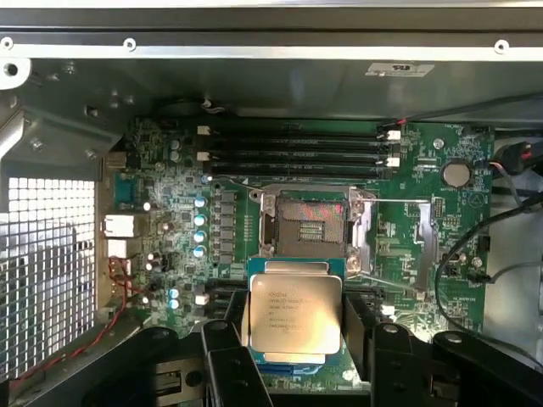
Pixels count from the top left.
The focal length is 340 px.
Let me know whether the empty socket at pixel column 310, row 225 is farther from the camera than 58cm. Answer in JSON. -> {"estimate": false}
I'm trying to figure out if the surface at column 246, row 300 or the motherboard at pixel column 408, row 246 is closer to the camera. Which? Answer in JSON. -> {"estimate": "surface at column 246, row 300"}
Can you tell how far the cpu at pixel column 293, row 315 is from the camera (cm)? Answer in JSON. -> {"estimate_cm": 14.1}
